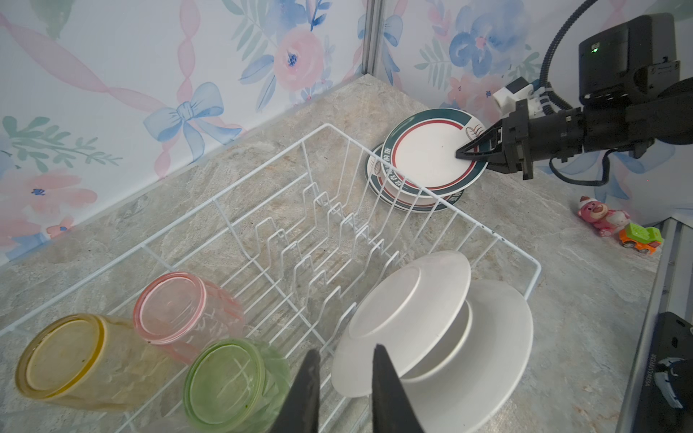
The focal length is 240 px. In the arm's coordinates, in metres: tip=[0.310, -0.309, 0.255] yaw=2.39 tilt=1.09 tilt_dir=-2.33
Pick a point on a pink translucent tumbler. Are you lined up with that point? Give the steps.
Pink translucent tumbler: at (179, 311)
Spot straight below the gripper: (337, 388)
Offset right in the image ≈ -0.147 m
Offset up in the image ≈ 0.057 m
Image right, in the arm's axes = (cos(yaw), sin(yaw)) = (cos(2.39), sin(2.39)) = (-0.731, 0.683)
Image up, in the arm's axes = (-sin(yaw), cos(yaw)) = (-0.683, -0.731)
Move = offset right × image right + offset up × image up = -0.147 × (-0.731, 0.683) + 0.057 × (-0.683, -0.731) = (0.069, -0.142) m
Goal = tip + move = (0.310, -0.309) + (0.069, -0.142) = (0.379, -0.451) m
Length of the move = √(0.069² + (-0.142)²) = 0.158 m
Lined up (within 0.02 m)? 0.158 ≥ 0.02, so no
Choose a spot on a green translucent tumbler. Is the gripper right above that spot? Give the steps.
Green translucent tumbler: at (229, 379)
Spot straight below the gripper: (337, 388)
Offset right in the image ≈ -0.089 m
Offset up in the image ≈ 0.006 m
Image right, in the arm's axes = (cos(yaw), sin(yaw)) = (cos(2.39), sin(2.39)) = (-0.731, 0.683)
Image up, in the arm's axes = (-sin(yaw), cos(yaw)) = (-0.683, -0.731)
Move = offset right × image right + offset up × image up = -0.089 × (-0.731, 0.683) + 0.006 × (-0.683, -0.731) = (0.061, -0.065) m
Goal = tip + move = (0.310, -0.309) + (0.061, -0.065) = (0.371, -0.374) m
Length of the move = √(0.061² + (-0.065)²) = 0.089 m
Lined up (within 0.02 m)? 0.089 ≥ 0.02, so no
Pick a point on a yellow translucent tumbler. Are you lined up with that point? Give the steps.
Yellow translucent tumbler: at (63, 360)
Spot straight below the gripper: (337, 388)
Offset right in the image ≈ -0.230 m
Offset up in the image ≈ 0.019 m
Image right, in the arm's axes = (cos(yaw), sin(yaw)) = (cos(2.39), sin(2.39)) = (-0.731, 0.683)
Image up, in the arm's axes = (-sin(yaw), cos(yaw)) = (-0.683, -0.731)
Move = offset right × image right + offset up × image up = -0.230 × (-0.731, 0.683) + 0.019 × (-0.683, -0.731) = (0.155, -0.171) m
Goal = tip + move = (0.310, -0.309) + (0.155, -0.171) = (0.465, -0.480) m
Length of the move = √(0.155² + (-0.171)²) = 0.231 m
Lined up (within 0.02 m)? 0.231 ≥ 0.02, so no
